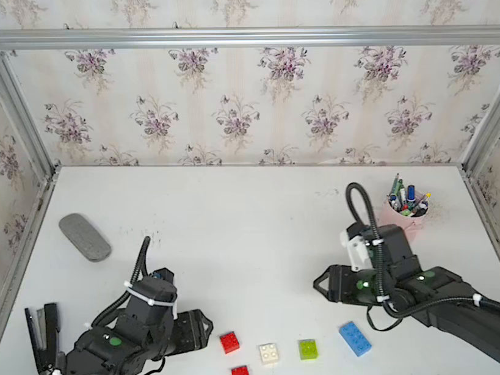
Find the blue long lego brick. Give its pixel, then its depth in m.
(359, 343), 0.895 m
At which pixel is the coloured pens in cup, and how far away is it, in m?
(403, 198), 1.026 m
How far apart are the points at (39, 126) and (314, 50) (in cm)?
70.8
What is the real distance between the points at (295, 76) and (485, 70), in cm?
45.1
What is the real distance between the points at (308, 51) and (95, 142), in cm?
60.2
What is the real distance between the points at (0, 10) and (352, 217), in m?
0.826
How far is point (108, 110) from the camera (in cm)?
112.9
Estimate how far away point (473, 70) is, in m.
1.059
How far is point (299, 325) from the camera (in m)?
0.923
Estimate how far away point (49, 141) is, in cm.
118.1
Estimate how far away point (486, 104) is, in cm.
113.2
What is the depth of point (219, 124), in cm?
116.1
